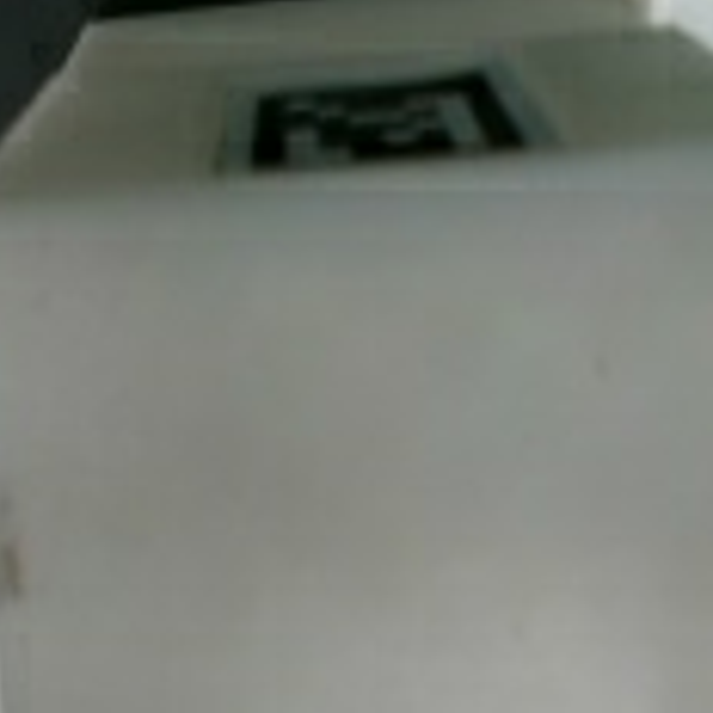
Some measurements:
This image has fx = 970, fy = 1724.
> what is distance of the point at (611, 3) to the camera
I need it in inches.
8.1 in
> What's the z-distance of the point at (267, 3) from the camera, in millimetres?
224 mm
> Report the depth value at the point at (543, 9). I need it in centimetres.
19.7 cm
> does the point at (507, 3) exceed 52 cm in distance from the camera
No
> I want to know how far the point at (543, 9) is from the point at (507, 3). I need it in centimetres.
1.5 cm
